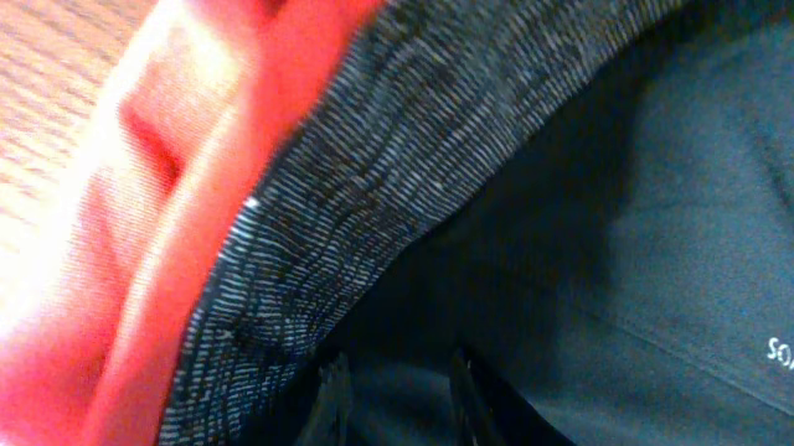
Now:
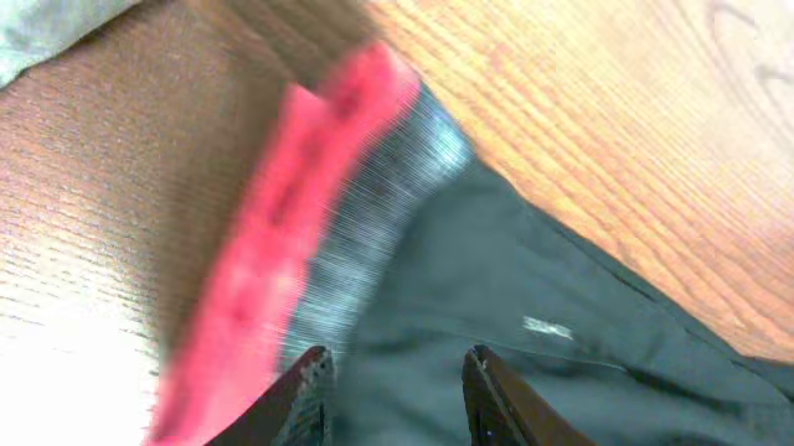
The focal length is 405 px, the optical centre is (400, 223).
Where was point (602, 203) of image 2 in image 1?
out of view
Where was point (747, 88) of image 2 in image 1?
out of view
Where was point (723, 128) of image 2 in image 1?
out of view
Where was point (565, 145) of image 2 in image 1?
out of view
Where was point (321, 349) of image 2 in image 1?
on the gripper
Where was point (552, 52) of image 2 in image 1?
out of view
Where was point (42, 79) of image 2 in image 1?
out of view
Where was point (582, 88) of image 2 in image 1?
out of view
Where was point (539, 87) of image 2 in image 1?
out of view
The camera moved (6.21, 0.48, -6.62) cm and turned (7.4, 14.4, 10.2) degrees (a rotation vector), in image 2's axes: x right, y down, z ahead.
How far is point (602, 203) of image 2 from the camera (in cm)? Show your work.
In image 1: out of view, so can't triangulate
Depth: about 27.9 cm
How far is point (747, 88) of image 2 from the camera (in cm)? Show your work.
In image 1: out of view, so can't triangulate
Depth: about 38.2 cm
